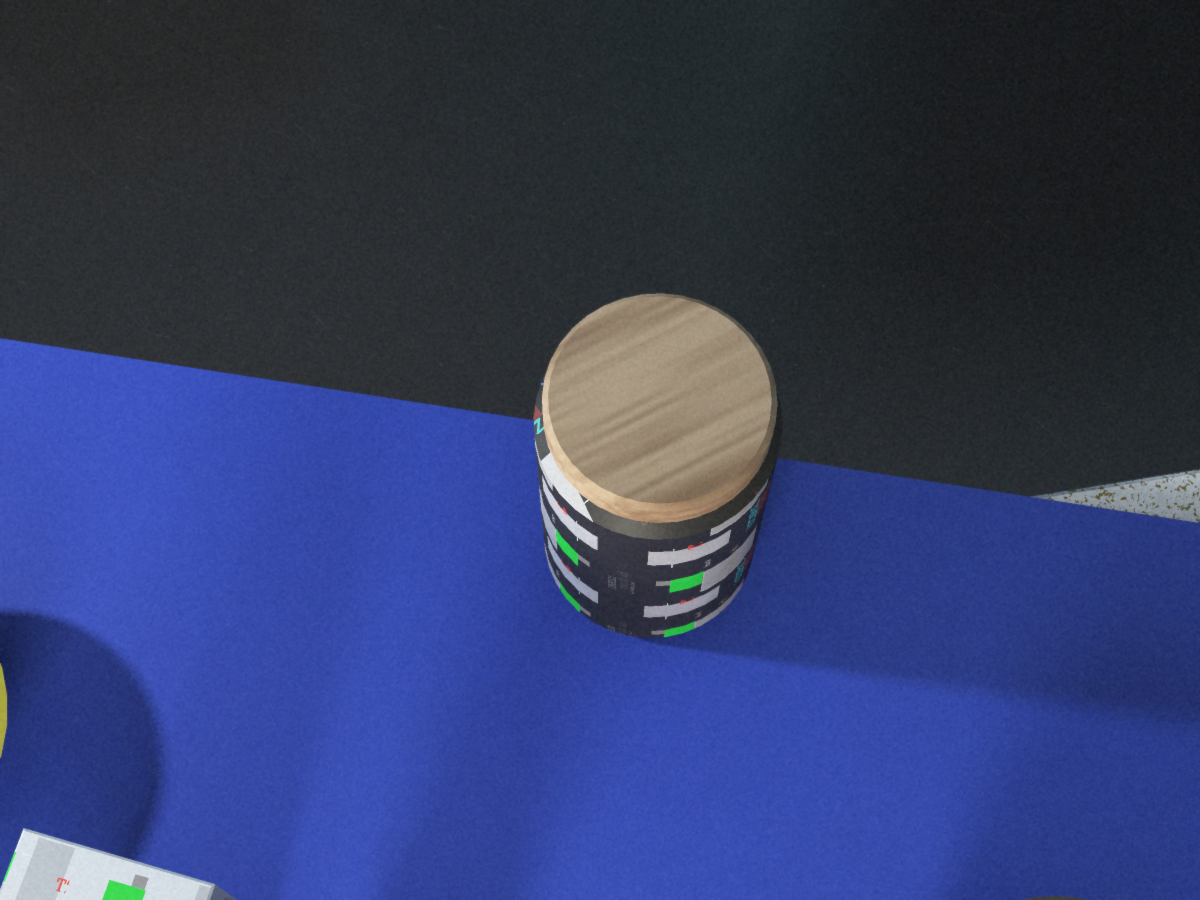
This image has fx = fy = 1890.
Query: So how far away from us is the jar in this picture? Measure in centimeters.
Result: The jar is at a depth of 58.9 centimeters.
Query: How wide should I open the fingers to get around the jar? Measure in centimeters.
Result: The width of the jar is 7.8 centimeters.
